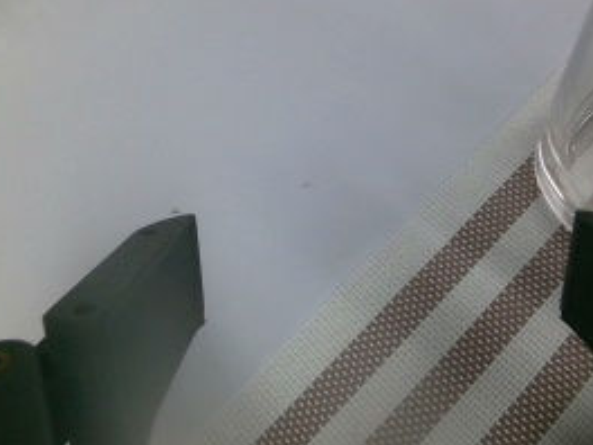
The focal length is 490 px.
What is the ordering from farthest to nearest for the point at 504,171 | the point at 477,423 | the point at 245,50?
the point at 245,50, the point at 504,171, the point at 477,423

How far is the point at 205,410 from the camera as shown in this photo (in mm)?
155

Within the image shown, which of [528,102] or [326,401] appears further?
[528,102]

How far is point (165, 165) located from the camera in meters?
0.19

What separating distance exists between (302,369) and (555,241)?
0.298 feet

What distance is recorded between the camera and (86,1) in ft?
0.74

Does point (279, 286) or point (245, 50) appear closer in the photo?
point (279, 286)

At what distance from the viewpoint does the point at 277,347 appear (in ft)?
0.52

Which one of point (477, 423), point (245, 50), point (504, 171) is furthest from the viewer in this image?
point (245, 50)

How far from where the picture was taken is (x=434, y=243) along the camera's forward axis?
15.9 cm

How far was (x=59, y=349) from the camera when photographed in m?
0.07

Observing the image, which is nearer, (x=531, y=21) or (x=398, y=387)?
(x=398, y=387)

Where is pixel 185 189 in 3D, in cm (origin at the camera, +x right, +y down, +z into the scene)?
(-4.0, -1.2, 18.2)

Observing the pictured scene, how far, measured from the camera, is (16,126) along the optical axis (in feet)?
0.68

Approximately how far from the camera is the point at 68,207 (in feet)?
0.62

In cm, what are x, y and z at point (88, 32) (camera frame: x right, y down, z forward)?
(-9.0, -8.3, 21.8)

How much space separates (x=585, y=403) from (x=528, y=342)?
22 mm

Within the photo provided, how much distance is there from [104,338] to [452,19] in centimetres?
17.6

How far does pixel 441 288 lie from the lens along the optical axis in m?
0.15

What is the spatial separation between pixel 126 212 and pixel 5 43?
0.358ft

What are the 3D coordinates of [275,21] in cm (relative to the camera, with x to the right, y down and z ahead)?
(-0.9, -8.4, 20.2)

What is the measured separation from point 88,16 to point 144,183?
0.299 ft

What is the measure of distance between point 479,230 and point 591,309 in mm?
73
